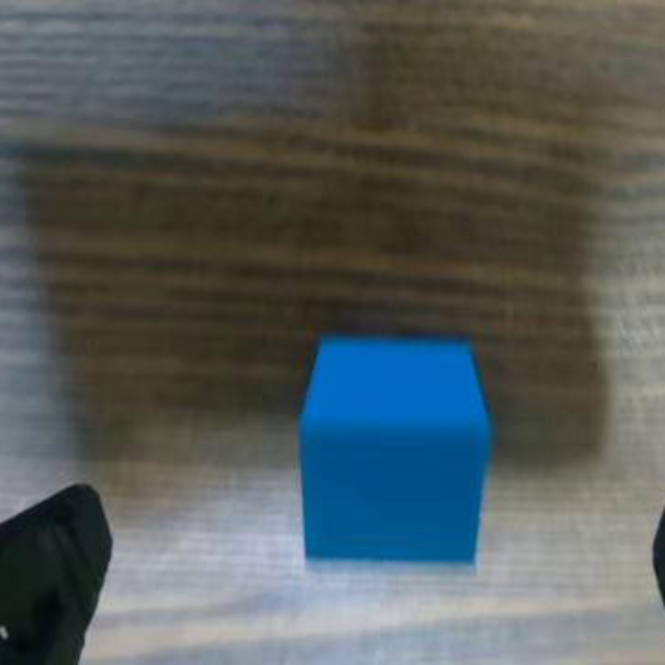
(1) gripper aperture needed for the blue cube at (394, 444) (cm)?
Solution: About 2.6 cm, judging by the image.
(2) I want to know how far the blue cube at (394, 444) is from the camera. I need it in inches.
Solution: Roughly 3.2 in.
